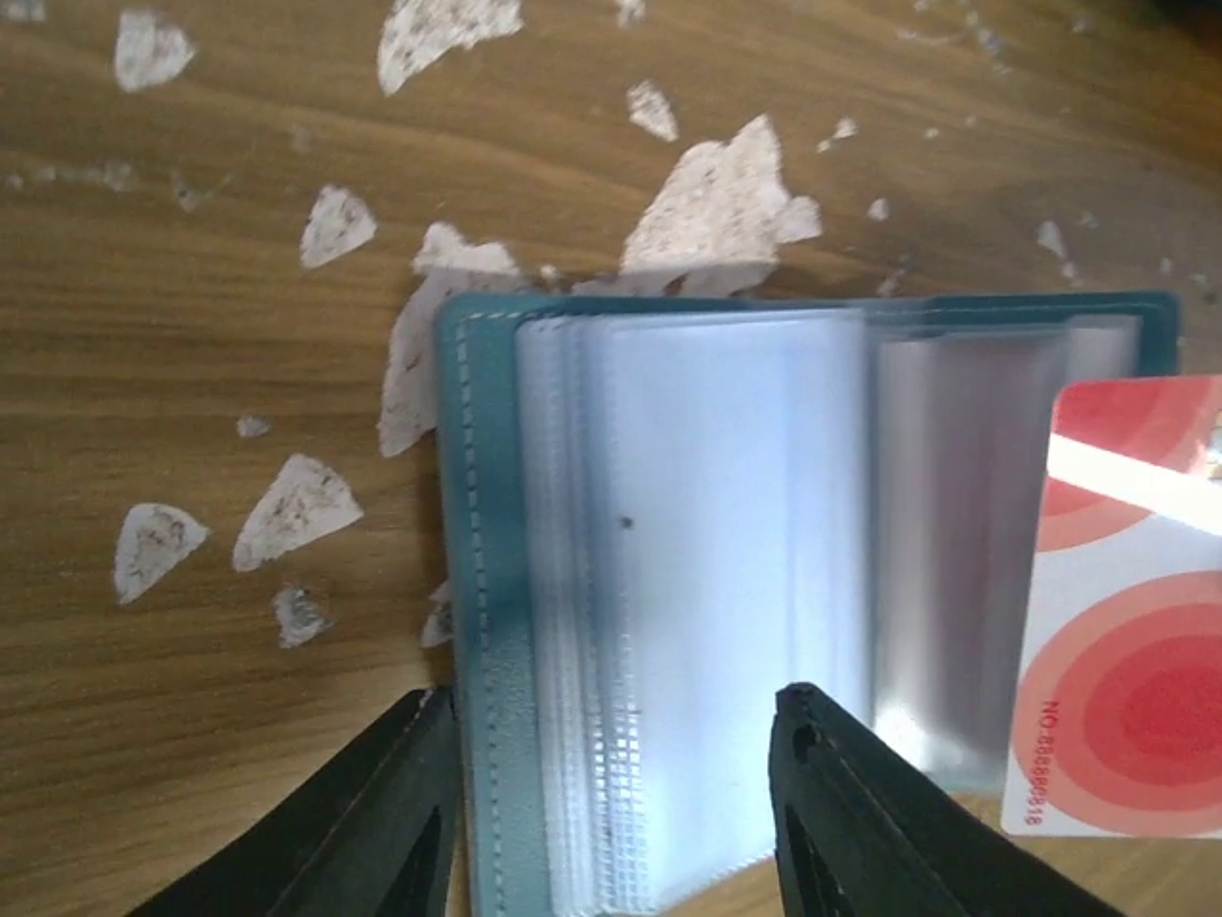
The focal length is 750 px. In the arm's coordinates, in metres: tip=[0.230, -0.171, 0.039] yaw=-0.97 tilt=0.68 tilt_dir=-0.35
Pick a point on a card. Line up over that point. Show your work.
Card: pixel (1117, 707)
Going straight down, the gripper lands at: (544, 691)
Offset right in the picture: about 0.088 m
Offset up in the picture: about -0.011 m
Picture right, in the arm's axes = (cos(yaw), sin(yaw)) = (cos(-0.97), sin(-0.97)) = (0.565, -0.825)
Picture up, in the arm's axes = (-sin(yaw), cos(yaw)) = (0.825, 0.565)
Move = offset right * picture right + offset up * picture up = 0.088 * (0.565, -0.825) + (-0.011) * (0.825, 0.565) = (0.041, -0.079) m
New position = tip + move = (0.230, -0.171) + (0.041, -0.079) = (0.271, -0.250) m
Length of the move = sqrt(0.041^2 + (-0.079)^2) = 0.089 m
Already lined up (within 0.02 m)? 0.089 >= 0.02, so no
